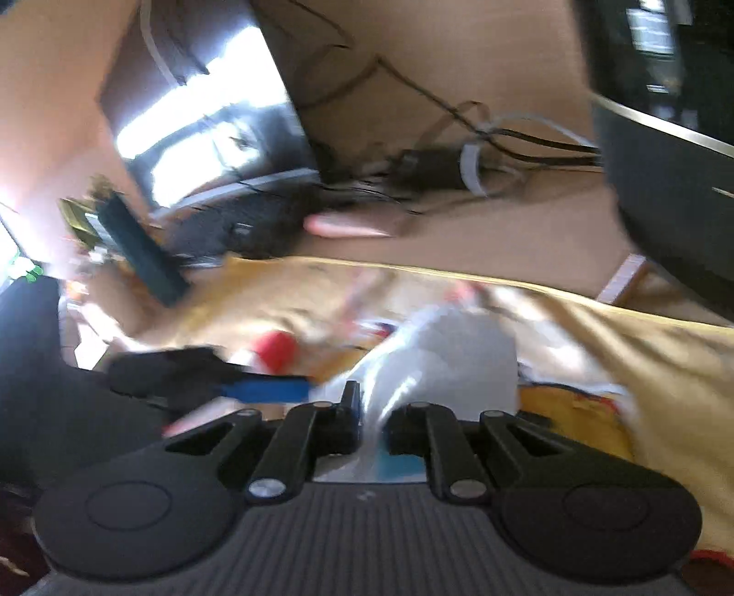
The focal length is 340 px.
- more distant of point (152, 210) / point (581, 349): Point (152, 210)
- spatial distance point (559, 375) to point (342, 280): 28.0cm
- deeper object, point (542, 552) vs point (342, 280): Point (342, 280)
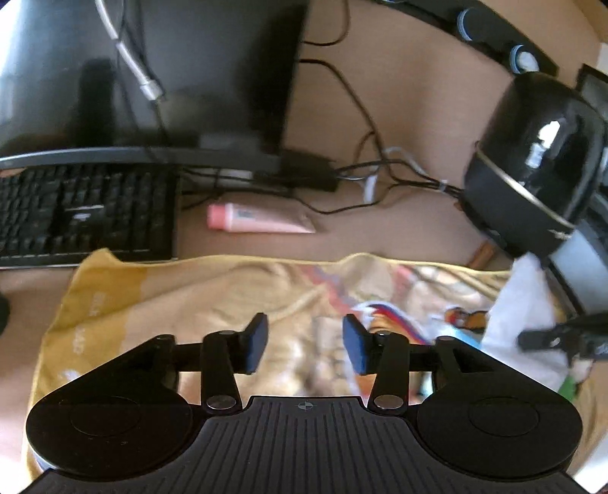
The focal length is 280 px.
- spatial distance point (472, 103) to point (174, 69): 45.4cm
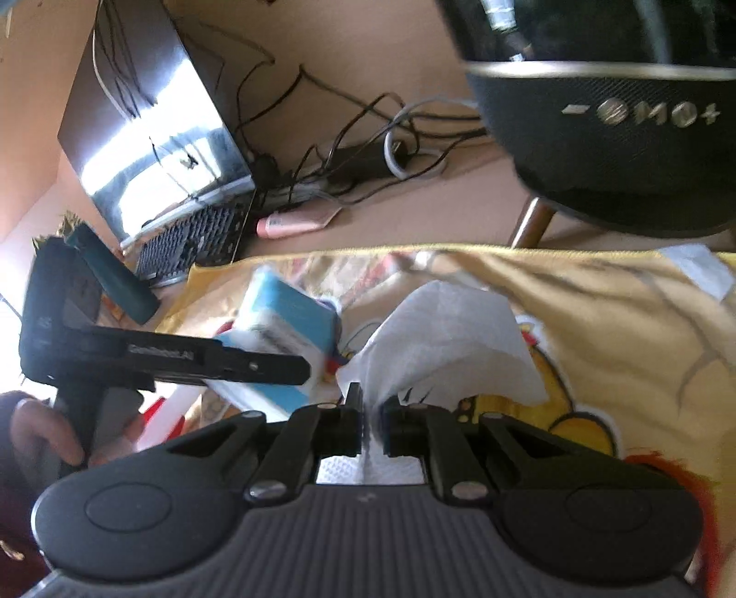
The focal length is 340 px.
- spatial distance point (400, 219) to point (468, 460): 30.4cm
